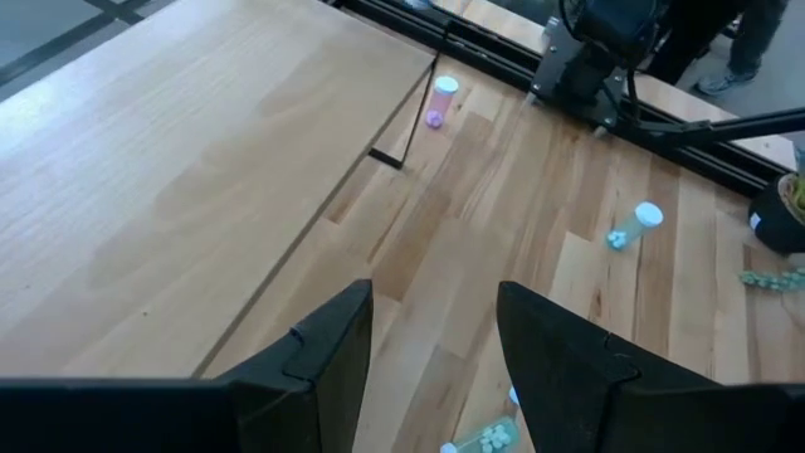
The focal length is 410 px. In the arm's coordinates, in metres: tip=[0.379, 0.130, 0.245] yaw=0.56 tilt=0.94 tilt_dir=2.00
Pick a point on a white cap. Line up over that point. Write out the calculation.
White cap: at (647, 212)
Where the gripper would land: (359, 429)
Offset right in the picture ≈ 0.280 m
Offset up in the picture ≈ 0.203 m
Picture right, in the arm's axes = (cos(yaw), sin(yaw)) = (cos(0.56), sin(0.56)) = (0.847, 0.531)
Picture up, in the arm's axes = (-sin(yaw), cos(yaw)) = (-0.531, 0.847)
Move = offset right · picture right + offset up · picture up = 0.280 · (0.847, 0.531) + 0.203 · (-0.531, 0.847) = (0.129, 0.321) m
New position = tip + move = (0.379, 0.130) + (0.129, 0.321) = (0.508, 0.451) m
Length of the move = √(0.129² + 0.321²) = 0.346 m
Lined up to begin with (within 0.02 m)? 0.346 ≥ 0.02, so no
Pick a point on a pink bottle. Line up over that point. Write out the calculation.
Pink bottle: at (445, 86)
Where the gripper would land: (359, 429)
Offset right in the picture ≈ 0.070 m
Offset up in the picture ≈ 0.345 m
Picture right, in the arm's axes = (cos(yaw), sin(yaw)) = (cos(0.56), sin(0.56)) = (0.847, 0.531)
Picture up, in the arm's axes = (-sin(yaw), cos(yaw)) = (-0.531, 0.847)
Move = offset right · picture right + offset up · picture up = 0.070 · (0.847, 0.531) + 0.345 · (-0.531, 0.847) = (-0.124, 0.329) m
New position = tip + move = (0.379, 0.130) + (-0.124, 0.329) = (0.255, 0.459) m
Length of the move = √((-0.124)² + 0.329²) = 0.352 m
Lined up to begin with (within 0.02 m)? 0.352 ≥ 0.02, so no
